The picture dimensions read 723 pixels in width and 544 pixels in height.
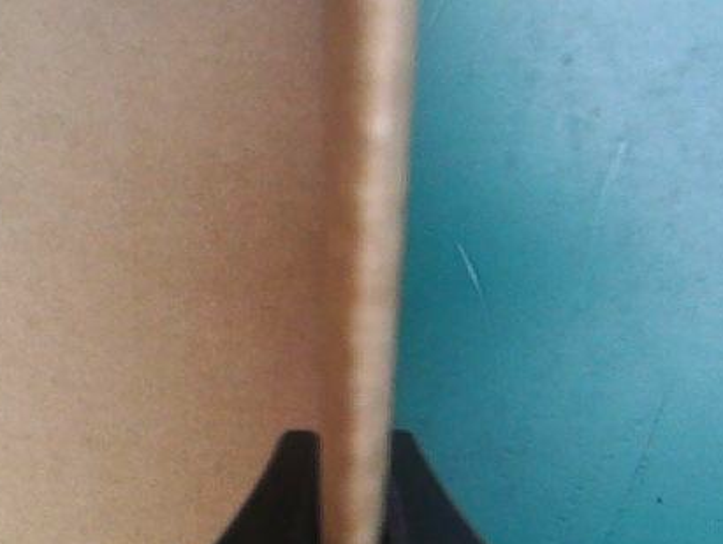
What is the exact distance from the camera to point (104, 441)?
0.610 ft

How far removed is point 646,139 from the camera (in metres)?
0.163

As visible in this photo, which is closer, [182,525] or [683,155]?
[683,155]

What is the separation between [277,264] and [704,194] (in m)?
0.082

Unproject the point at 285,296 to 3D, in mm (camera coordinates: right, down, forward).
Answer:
(-15, 5, 174)

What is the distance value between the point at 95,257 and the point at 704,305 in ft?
0.394

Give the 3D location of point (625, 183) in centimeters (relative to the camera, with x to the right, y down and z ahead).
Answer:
(5.0, -1.7, 16.6)

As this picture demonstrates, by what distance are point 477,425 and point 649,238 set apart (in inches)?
2.00

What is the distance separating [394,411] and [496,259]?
0.038 m

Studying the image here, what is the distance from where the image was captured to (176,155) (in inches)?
6.60

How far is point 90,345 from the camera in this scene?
180mm

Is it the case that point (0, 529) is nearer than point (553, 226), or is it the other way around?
point (553, 226)

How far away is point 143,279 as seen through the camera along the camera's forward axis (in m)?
0.175

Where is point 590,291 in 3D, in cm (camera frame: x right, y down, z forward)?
(4.5, 0.4, 17.2)

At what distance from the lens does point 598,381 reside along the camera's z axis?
0.176m

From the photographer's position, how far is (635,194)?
16.6cm

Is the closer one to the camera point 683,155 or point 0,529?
point 683,155

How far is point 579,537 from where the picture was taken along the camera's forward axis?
186mm

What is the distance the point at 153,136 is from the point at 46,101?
2.2 centimetres

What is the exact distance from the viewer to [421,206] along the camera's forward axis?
170mm
